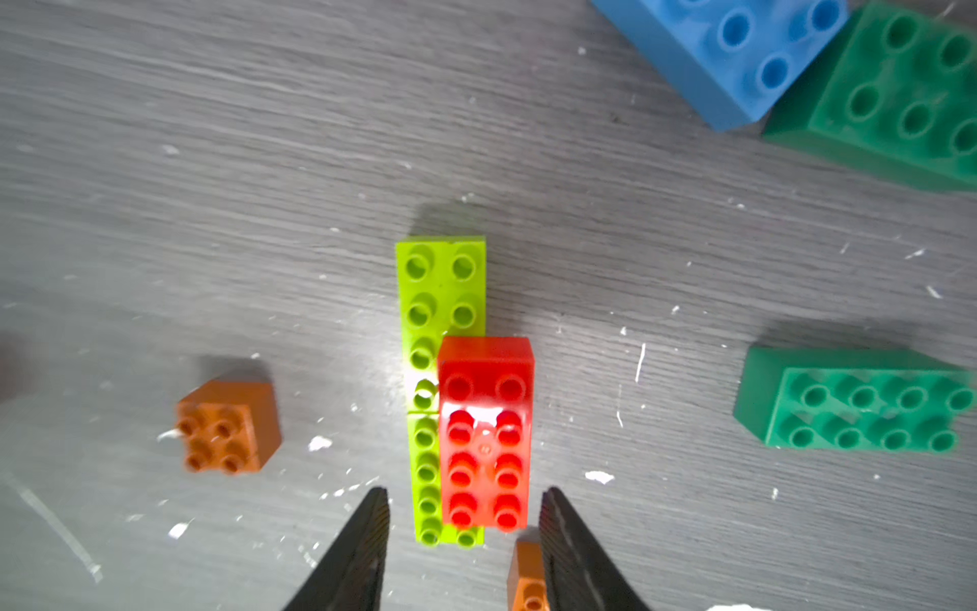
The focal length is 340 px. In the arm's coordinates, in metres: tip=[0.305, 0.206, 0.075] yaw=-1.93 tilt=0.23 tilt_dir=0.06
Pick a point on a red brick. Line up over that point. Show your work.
Red brick: pixel (484, 450)
Where the gripper would land: (479, 447)
Error right in the image: about 0.002 m
Error up in the image: about -0.002 m
Image right, in the arm's axes = (cos(yaw), sin(yaw)) = (cos(-1.93), sin(-1.93)) = (-0.352, -0.936)
Image up, in the arm's axes = (-sin(yaw), cos(yaw)) = (0.936, -0.352)
Move = error right * image right + error up * image up = 0.002 * (-0.352, -0.936) + (-0.002) * (0.936, -0.352) = (-0.003, -0.001) m
New position = tip + move = (0.305, 0.206) + (-0.003, -0.001) = (0.302, 0.205) m
Length of the move = sqrt((-0.003)^2 + (-0.001)^2) = 0.003 m
Lined up already (within 0.02 m)? 0.003 < 0.02, so yes
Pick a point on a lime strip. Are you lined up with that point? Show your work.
Lime strip: pixel (440, 295)
Where the gripper would land: (479, 447)
Error right in the image: about -0.015 m
Error up in the image: about 0.046 m
Image right, in the arm's axes = (cos(yaw), sin(yaw)) = (cos(-1.93), sin(-1.93)) = (-0.352, -0.936)
Image up, in the arm's axes = (-sin(yaw), cos(yaw)) = (0.936, -0.352)
Move = error right * image right + error up * image up = -0.015 * (-0.352, -0.936) + 0.046 * (0.936, -0.352) = (0.048, -0.002) m
New position = tip + move = (0.305, 0.206) + (0.048, -0.002) = (0.353, 0.204) m
Length of the move = sqrt(0.048^2 + (-0.002)^2) = 0.048 m
Lined up (within 0.02 m)? 0.048 >= 0.02, so no
